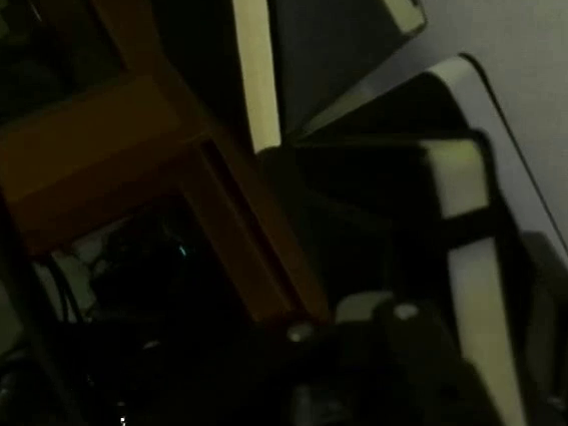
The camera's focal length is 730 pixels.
**Question:** Pick the farther one: the spot at pixel x=348, y=76 or the spot at pixel x=107, y=22.
**Answer:** spot at pixel x=107, y=22

**Question:** Determine whether the spot at pixel x=139, y=147 or the spot at pixel x=546, y=371 is closer to the camera.
**Answer:** spot at pixel x=546, y=371

**Question:** How far away from the viewer does the spot at pixel x=181, y=159 sit (meters)? Leave out the unit.
**Answer:** 0.446

**Question:** Need the closer of the spot at pixel x=242, y=280 and the spot at pixel x=255, y=106 to the camera.
**Answer:** spot at pixel x=255, y=106

